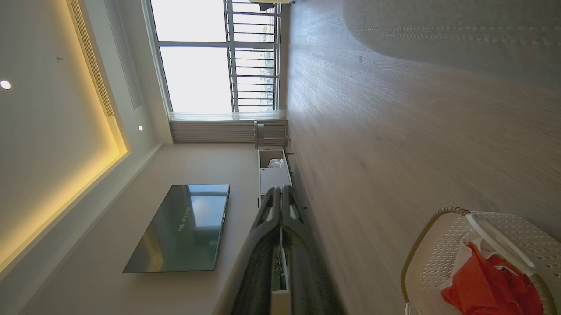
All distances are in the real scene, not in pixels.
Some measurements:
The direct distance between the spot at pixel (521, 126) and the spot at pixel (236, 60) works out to 3.54 m.
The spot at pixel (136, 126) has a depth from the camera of 3.25 m.
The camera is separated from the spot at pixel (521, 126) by 0.39 m.
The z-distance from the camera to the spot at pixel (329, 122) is 1.46 m.
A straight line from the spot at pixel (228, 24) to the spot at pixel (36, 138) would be 2.64 m long.
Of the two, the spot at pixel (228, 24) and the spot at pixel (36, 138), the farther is the spot at pixel (228, 24).
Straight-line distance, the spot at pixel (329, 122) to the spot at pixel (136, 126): 3.07 m.
